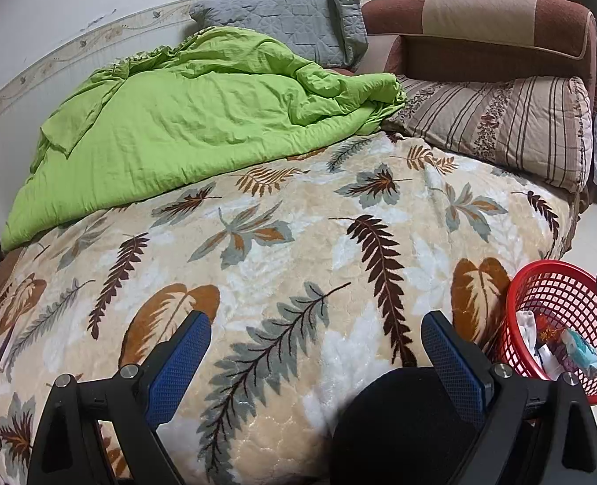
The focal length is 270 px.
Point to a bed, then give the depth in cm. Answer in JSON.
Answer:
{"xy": [300, 252], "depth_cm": 34.4}

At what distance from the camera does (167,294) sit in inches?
12.13

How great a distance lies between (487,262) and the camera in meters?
0.28

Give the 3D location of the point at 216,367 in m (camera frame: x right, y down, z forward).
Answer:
(-0.076, 0.114, 0.221)

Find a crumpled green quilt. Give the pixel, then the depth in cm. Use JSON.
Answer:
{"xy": [195, 119], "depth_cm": 61.8}

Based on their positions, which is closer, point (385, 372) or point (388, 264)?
point (385, 372)

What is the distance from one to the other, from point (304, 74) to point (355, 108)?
193 mm

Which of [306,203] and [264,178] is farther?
[264,178]

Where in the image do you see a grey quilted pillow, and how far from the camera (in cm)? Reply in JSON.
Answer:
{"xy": [292, 23], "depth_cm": 73.7}

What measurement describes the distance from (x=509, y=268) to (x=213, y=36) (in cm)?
97.5

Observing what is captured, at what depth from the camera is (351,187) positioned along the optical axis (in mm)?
482

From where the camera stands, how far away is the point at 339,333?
24.2cm

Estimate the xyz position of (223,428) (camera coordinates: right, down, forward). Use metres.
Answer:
(-0.065, 0.155, 0.181)

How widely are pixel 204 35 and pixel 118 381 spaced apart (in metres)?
0.97

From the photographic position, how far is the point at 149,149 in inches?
22.03

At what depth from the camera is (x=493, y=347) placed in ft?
0.77

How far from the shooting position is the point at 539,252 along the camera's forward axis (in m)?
0.29

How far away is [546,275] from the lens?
0.809ft

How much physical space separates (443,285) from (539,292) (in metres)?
0.17

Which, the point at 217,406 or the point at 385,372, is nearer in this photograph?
the point at 217,406
